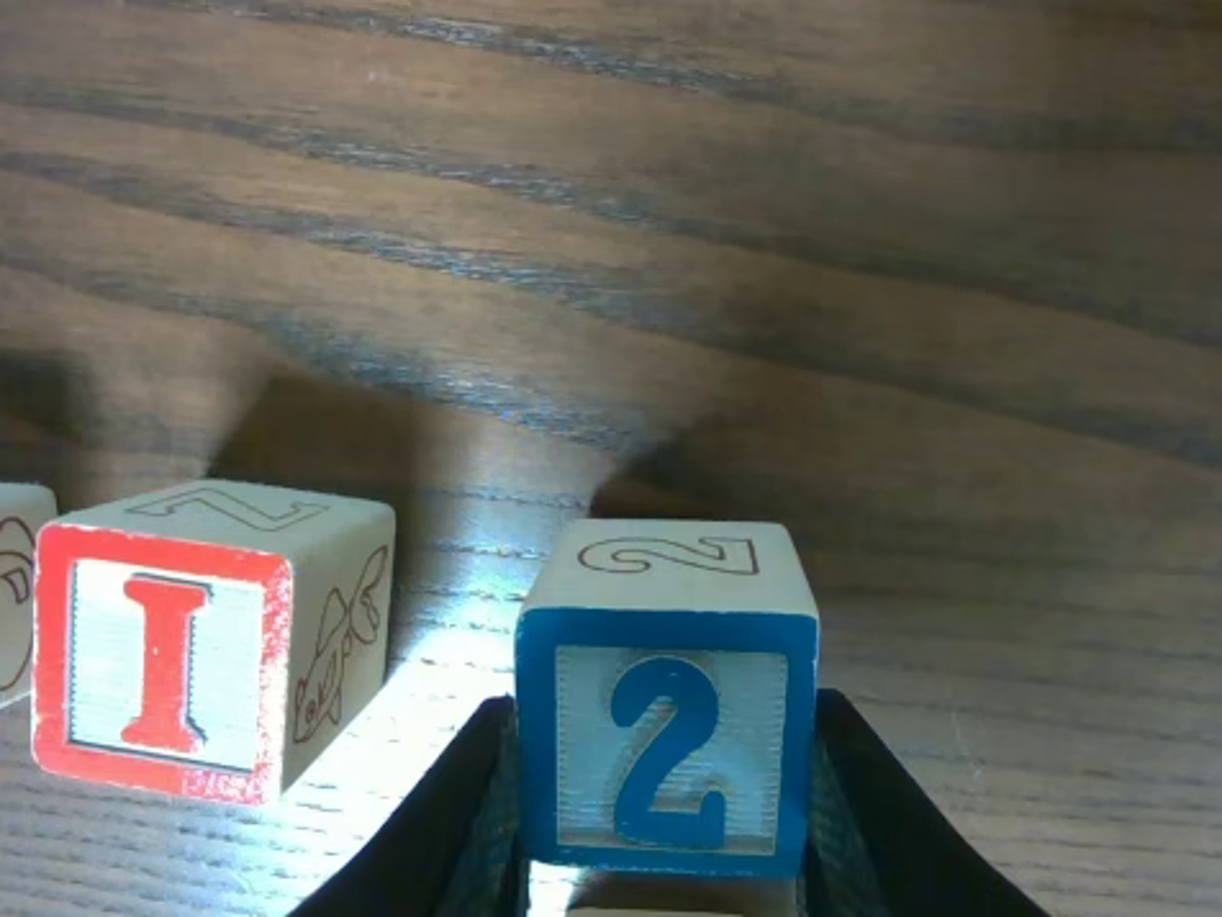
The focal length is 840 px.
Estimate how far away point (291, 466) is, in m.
0.118
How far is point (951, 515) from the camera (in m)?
0.112
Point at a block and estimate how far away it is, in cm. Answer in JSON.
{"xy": [209, 579], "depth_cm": 8.9}
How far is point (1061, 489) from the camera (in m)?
0.110
